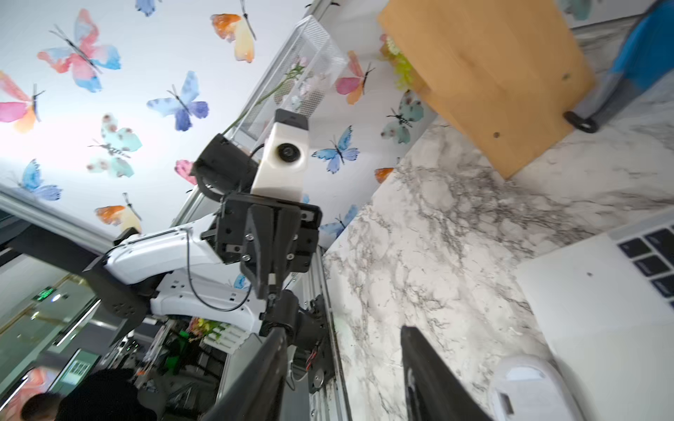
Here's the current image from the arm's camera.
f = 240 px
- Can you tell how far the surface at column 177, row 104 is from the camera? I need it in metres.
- 0.599 metres
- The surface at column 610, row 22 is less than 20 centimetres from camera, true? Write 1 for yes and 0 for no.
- 0
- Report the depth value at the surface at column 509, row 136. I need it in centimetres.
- 35.1 centimetres
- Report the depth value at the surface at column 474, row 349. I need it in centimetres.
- 29.6 centimetres
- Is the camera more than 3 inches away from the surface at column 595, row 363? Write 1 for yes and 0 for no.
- 1
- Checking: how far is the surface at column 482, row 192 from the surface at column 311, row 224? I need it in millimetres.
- 322 millimetres
